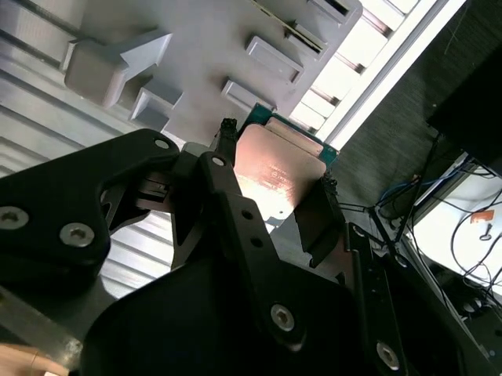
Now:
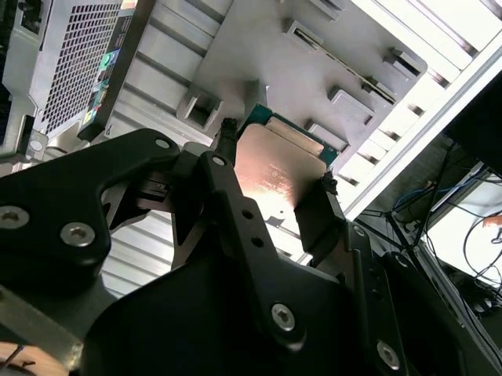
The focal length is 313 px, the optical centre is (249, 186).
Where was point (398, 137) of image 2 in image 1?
[338, 101]
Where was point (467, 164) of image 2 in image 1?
[453, 156]
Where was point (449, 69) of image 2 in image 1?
[391, 13]
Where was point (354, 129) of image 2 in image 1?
[282, 90]
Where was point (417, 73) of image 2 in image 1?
[346, 12]
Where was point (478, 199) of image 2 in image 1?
[465, 193]
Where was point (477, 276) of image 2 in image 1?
[465, 275]
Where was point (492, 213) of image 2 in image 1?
[480, 208]
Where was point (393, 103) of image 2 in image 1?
[319, 51]
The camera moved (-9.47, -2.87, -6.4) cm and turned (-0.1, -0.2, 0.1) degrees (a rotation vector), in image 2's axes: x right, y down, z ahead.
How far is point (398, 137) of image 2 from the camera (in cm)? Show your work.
Match in image 1: (338, 101)
Lens distortion: small
Corrected for the turn = (338, 101) rotated by (0.1, 0.2, -0.1) degrees = (339, 100)
Parallax in x = 339 − 398 = -59 px
Pixels from centre = 339 − 249 = 90 px
Depth = (focal length × move right − pixels from centre × move ahead) / parallax = (313 × (-9.47) − 90 × (-6.4)) / (-59) = (-2964.11 − (-576)) / (-59) = -2388.11 / (-59) = 40.5 cm
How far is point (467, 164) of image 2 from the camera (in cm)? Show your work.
Match in image 1: (453, 156)
Lens distortion: small
Corrected for the turn = (453, 156) rotated by (0.1, 0.2, -0.1) degrees = (455, 155)
Parallax in x = 455 − 467 = -12 px
Pixels from centre = 455 − 249 = 206 px
Depth = (focal length × move right − pixels from centre × move ahead) / parallax = (313 × (-9.47) − 206 × (-6.4)) / (-12) = (-2964.11 − (-1318.4)) / (-12) = -1645.71 / (-12) = 137.1 cm
